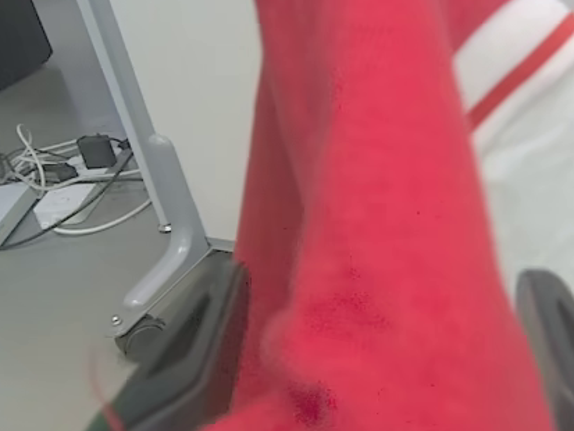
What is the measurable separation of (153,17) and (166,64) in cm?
5.8

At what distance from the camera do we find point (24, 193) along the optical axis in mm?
1370

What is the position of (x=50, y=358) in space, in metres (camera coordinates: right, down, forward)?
(-0.324, 0.199, 0.985)

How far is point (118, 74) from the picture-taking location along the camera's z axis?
90.7cm

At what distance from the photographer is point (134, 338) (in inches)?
35.75

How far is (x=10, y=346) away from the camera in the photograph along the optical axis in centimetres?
102.3

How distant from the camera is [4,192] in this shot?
1388 mm

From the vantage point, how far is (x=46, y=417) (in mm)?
885

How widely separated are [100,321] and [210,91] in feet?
1.288

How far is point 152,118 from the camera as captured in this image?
93.2cm

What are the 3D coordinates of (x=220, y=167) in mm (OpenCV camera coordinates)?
(-86, -62, 919)

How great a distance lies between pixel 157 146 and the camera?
3.106 ft

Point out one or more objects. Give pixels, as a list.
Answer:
- hanging fabric (381,312)
